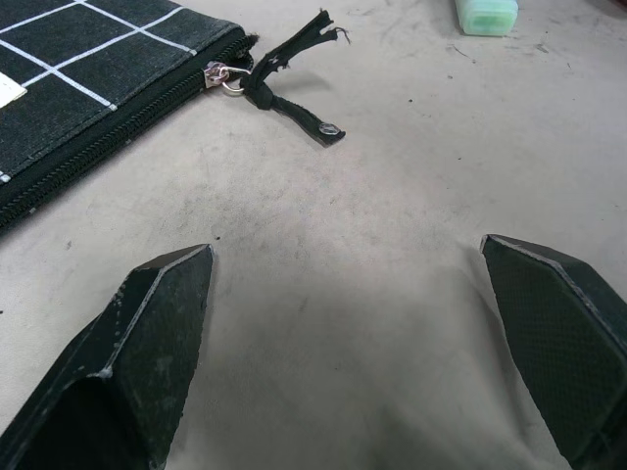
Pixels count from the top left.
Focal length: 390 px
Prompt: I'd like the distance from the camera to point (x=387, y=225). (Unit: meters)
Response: Roughly 0.117 m.

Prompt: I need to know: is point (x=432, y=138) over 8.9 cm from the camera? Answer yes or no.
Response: Yes.

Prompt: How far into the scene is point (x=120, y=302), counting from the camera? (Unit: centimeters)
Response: Approximately 6.7 cm.

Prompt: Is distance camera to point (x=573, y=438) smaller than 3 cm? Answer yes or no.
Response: No.

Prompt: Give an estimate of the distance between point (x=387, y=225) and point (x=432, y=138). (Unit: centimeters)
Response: They're about 4.3 cm apart.

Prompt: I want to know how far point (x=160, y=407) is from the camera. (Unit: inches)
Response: It's 2.7 in away.

